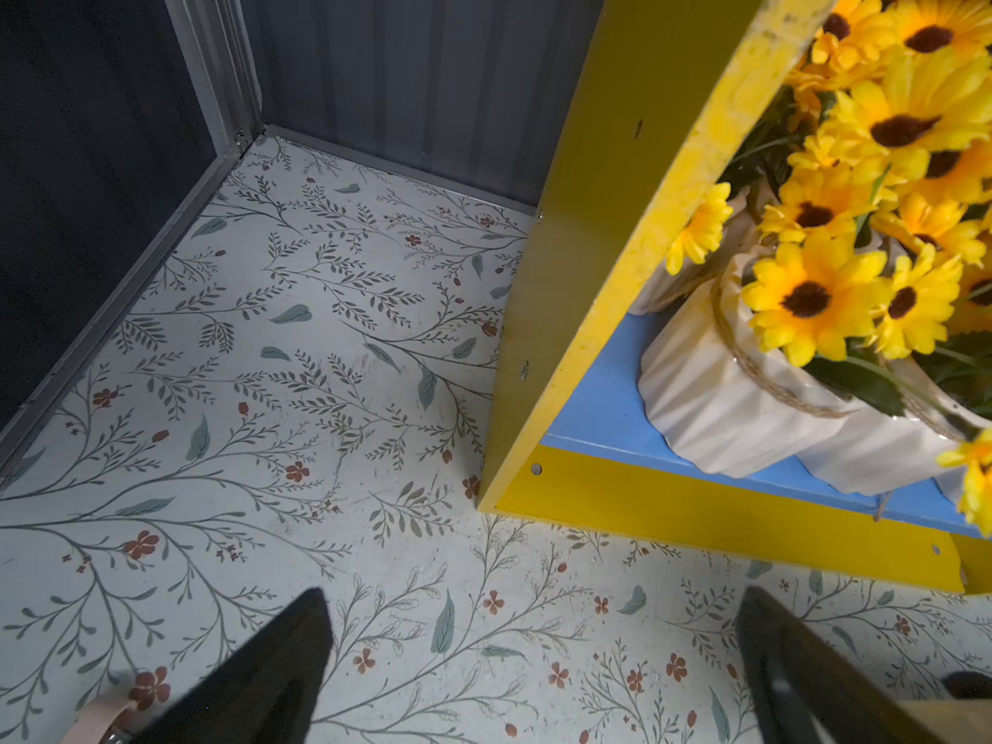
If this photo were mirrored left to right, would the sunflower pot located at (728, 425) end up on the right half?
no
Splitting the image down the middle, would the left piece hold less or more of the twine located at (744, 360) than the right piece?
less
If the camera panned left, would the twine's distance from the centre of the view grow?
yes
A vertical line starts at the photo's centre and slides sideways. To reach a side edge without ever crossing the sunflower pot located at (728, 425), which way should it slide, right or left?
left
